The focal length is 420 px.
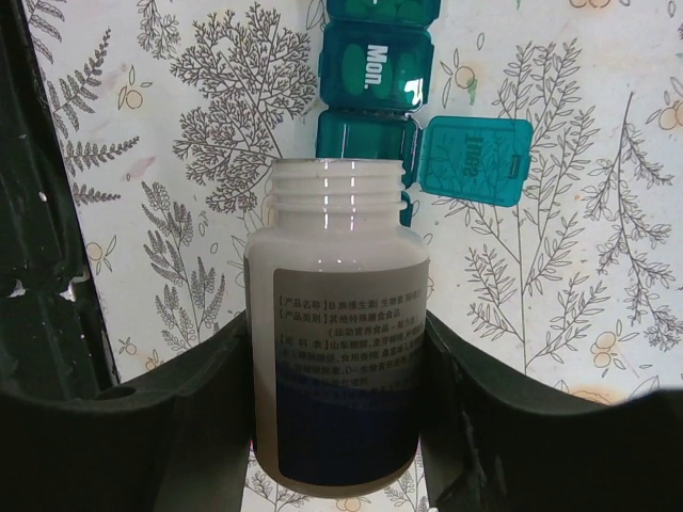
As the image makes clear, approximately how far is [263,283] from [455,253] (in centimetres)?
11.6

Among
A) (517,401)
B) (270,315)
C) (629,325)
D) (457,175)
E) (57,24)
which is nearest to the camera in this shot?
(517,401)

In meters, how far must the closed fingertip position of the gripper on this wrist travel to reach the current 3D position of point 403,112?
0.08

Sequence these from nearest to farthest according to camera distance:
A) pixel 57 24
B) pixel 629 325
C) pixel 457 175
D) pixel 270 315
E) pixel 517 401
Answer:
pixel 517 401
pixel 270 315
pixel 457 175
pixel 57 24
pixel 629 325

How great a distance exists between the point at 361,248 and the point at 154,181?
0.431ft

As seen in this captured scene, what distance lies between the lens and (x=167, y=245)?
0.20m

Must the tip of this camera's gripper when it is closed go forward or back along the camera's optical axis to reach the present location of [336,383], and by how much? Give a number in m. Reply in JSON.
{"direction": "back", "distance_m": 0.051}

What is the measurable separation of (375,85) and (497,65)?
0.06 m

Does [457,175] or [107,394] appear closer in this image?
[107,394]

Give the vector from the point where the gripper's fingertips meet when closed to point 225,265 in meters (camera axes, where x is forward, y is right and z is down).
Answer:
(0.047, -0.053, -0.017)

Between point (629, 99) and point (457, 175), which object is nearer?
point (457, 175)

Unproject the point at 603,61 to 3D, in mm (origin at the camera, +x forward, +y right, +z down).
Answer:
(167, 105, -80)

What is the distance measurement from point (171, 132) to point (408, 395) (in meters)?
0.15

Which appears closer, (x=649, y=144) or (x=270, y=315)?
(x=270, y=315)

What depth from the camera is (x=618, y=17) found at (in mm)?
163

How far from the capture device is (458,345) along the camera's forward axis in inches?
4.11

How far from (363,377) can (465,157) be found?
0.09 m

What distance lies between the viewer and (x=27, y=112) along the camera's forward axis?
0.18 m

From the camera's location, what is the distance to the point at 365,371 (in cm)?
9.8

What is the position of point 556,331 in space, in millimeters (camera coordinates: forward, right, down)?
(199, 103, 34)

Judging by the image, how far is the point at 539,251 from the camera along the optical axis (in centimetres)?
18.9

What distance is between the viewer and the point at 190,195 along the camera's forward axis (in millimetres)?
188

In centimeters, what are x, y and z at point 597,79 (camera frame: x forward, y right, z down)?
(16.9, 10.4, -7.4)

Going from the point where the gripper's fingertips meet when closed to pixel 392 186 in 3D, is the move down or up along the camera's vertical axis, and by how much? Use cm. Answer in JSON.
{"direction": "up", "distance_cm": 3.7}

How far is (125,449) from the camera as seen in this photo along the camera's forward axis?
53mm

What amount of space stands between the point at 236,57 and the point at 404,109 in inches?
2.93

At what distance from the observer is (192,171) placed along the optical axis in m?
0.18
